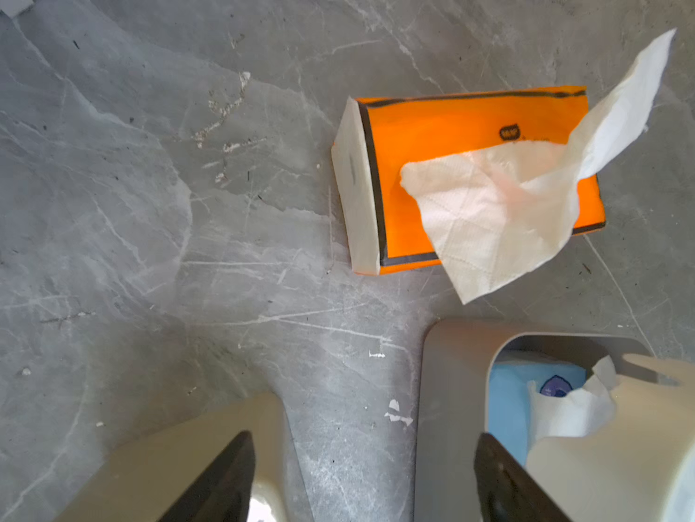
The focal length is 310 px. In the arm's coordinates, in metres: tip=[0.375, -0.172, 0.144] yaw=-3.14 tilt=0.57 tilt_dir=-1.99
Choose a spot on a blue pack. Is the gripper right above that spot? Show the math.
Blue pack: at (509, 403)
Where the gripper would land: (311, 356)
Offset right in the image ≈ 0.116 m
Offset up in the image ≈ -0.020 m
Image right, in the arm's axes = (cos(yaw), sin(yaw)) = (cos(-3.14), sin(-3.14)) = (-1.000, -0.002)
Image up, in the arm's axes = (-sin(yaw), cos(yaw)) = (0.002, -1.000)
Move = offset right · image right + offset up · image up = 0.116 · (-1.000, -0.002) + (-0.020) · (0.002, -1.000) = (-0.116, 0.020) m
New position = tip + move = (0.375, -0.172) + (-0.116, 0.020) = (0.259, -0.152) m
Distance to move = √((-0.116)² + 0.020²) = 0.118 m
Lined up (within 0.02 m)? 0.118 ≥ 0.02, so no
